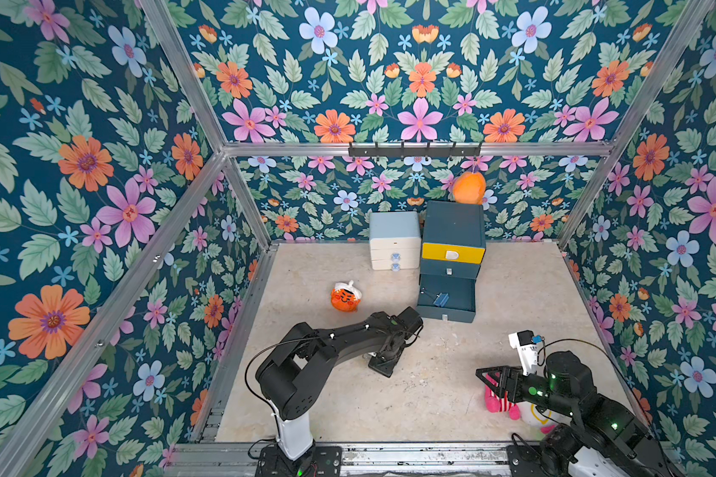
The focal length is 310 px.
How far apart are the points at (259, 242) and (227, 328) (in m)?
0.368
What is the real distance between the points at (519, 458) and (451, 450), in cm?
16.3
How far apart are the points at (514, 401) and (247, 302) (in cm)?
93.2
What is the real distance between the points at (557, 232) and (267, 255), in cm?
116.0
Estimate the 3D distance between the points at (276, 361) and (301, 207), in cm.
76.4
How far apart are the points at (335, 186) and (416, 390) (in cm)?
71.6
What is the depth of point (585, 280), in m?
1.131
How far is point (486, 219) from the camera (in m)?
1.193
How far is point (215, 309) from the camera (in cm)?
96.0
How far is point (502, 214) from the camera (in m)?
1.177
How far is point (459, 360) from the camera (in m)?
0.923
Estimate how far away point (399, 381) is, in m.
0.885
